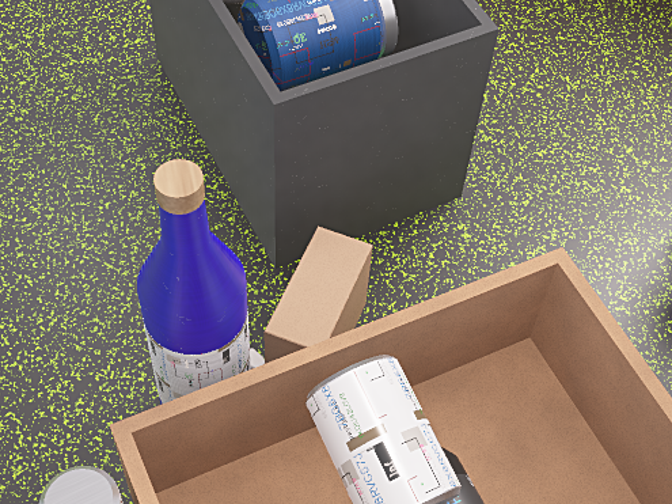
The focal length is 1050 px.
Q: Which one is less deep in the scene, the bottle near (192, 291) or the box near (321, 295)?
A: the bottle
Q: If you measured from the camera, would the point at (22, 34) or the jar near (321, 26) be closer?
A: the jar near (321, 26)
Q: ok so the point at (135, 481) and the point at (318, 315), which one is further away from the camera in this shot
A: the point at (318, 315)
Q: What's the distance from my viewpoint to the point at (325, 480), in cm?
A: 84.8 cm
Q: I need the actual distance from the bottle near (192, 291) to the jar near (321, 26), not the on-screen one. Give it in cm.
A: 28.9 cm
Q: How distant is the box near (321, 295) from the point at (318, 315), in cm?
A: 1.9 cm
